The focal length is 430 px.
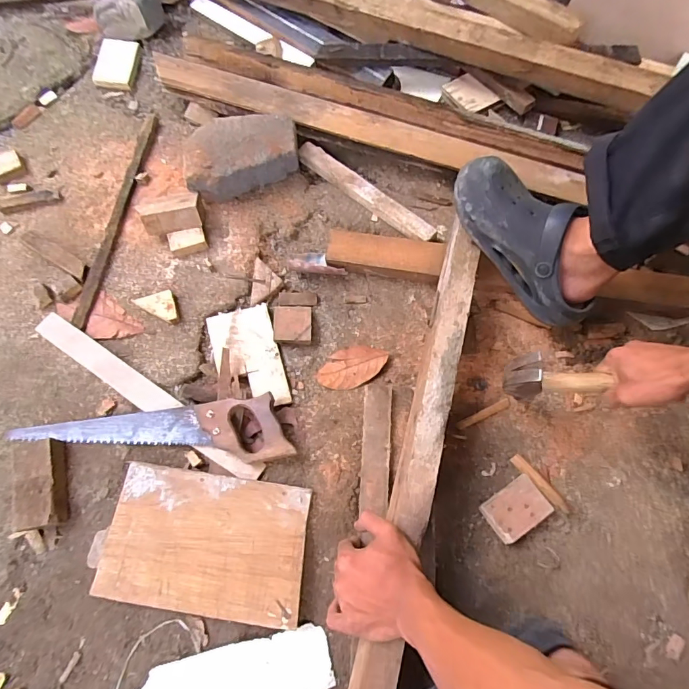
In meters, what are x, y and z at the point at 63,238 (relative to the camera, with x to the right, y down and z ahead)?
(-0.499, -0.187, 0.765)

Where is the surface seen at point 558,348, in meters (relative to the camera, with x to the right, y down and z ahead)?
(0.335, 0.006, 0.675)

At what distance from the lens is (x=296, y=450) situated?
0.64 metres

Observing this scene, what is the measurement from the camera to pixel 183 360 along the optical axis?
682 mm

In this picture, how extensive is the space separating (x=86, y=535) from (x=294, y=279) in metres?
0.49

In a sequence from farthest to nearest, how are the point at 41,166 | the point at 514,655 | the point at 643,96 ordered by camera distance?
the point at 41,166, the point at 643,96, the point at 514,655

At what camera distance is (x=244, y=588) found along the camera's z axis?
561mm

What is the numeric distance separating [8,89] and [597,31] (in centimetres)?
122.0

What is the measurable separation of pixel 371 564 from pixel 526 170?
671mm

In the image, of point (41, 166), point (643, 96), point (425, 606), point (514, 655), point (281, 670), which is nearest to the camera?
point (514, 655)

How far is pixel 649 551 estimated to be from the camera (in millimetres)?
565

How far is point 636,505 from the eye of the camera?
23.21 inches

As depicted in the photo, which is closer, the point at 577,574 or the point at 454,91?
the point at 577,574

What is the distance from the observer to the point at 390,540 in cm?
47.1

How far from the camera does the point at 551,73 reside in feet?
2.47

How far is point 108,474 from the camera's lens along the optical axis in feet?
2.04

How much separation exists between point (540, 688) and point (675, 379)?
1.122 feet

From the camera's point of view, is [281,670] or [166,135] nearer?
[281,670]

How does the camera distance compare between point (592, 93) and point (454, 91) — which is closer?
point (592, 93)

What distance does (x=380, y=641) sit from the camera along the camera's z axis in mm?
450

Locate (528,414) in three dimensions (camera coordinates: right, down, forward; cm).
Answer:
(27.5, 10.4, 64.3)

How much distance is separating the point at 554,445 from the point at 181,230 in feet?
2.26

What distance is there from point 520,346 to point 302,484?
0.40 meters
